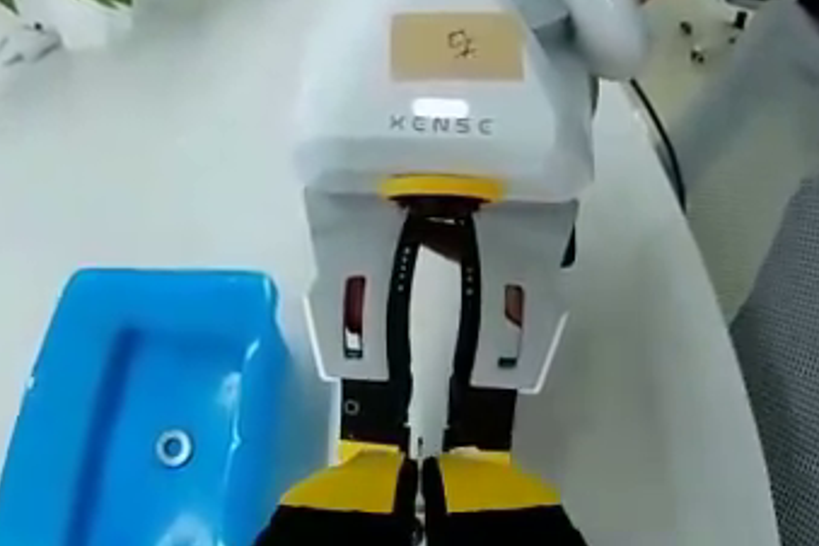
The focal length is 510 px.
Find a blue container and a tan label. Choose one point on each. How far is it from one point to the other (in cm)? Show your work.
Blue container: pixel (146, 469), depth ≈ 20.6 cm
Tan label: pixel (436, 47), depth ≈ 9.3 cm
Offset across the image ≈ 20.8 cm
Depth offset = 20.6 - 9.3 = 11.3 cm
Distance = √(offset across the image² + depth offset²) = √(20.8² + 11.3²) = 23.7 cm
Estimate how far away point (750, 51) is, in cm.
28.9
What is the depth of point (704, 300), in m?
0.271
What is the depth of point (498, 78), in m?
0.092
